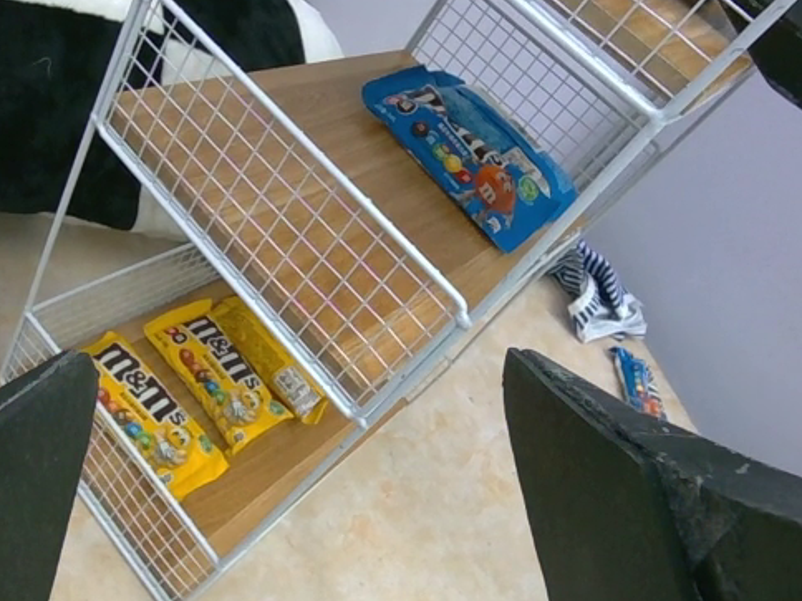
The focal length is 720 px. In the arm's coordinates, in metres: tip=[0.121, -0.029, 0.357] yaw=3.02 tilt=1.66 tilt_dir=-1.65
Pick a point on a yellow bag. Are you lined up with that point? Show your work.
Yellow bag: at (186, 461)
Spot straight below the gripper: below the picture
Offset right in the picture ≈ 0.077 m
Offset up in the picture ≈ 0.165 m
Picture right, in the arm's axes = (cos(yaw), sin(yaw)) = (cos(3.02), sin(3.02)) = (-0.993, 0.121)
Picture up, in the arm's axes = (-sin(yaw), cos(yaw)) = (-0.121, -0.993)
Move = offset right * picture right + offset up * picture up = 0.077 * (-0.993, 0.121) + 0.165 * (-0.121, -0.993) = (-0.096, -0.155) m
New position = tip + move = (0.121, -0.029) + (-0.096, -0.155) = (0.025, -0.184) m
Length of the move = sqrt((-0.096)^2 + (-0.155)^2) = 0.182 m
Lined up (within 0.02 m)? 0.182 >= 0.02, so no
